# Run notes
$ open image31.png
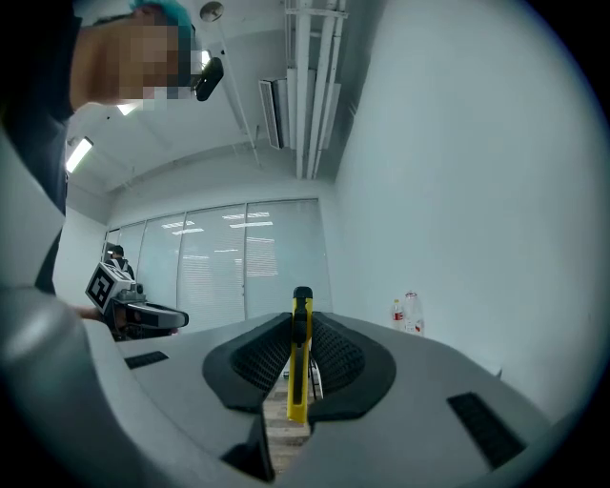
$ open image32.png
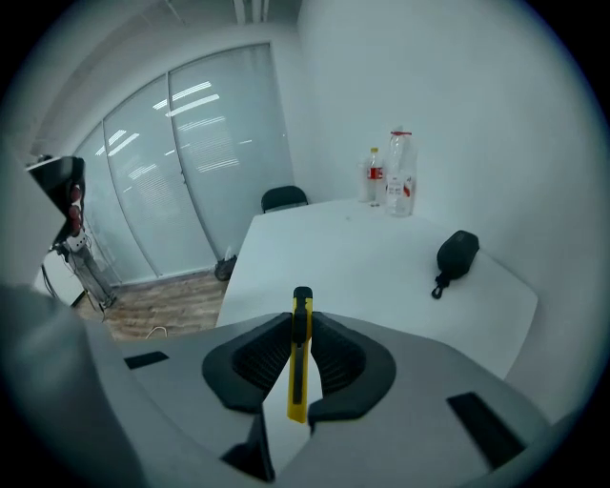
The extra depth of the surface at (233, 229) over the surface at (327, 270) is 1.3 metres.
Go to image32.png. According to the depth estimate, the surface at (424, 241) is 0.3 metres from the camera.
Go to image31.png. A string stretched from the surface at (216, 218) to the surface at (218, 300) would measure 1.2 metres.
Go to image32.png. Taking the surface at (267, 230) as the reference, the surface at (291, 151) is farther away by 0.8 metres.
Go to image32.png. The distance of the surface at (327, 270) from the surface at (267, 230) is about 0.3 metres.
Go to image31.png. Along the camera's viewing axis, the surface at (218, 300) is 1.7 metres out.
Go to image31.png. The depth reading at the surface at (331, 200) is 2.2 metres.
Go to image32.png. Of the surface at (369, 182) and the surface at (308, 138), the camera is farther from the surface at (308, 138).
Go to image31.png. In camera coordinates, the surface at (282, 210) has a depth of 2.1 metres.
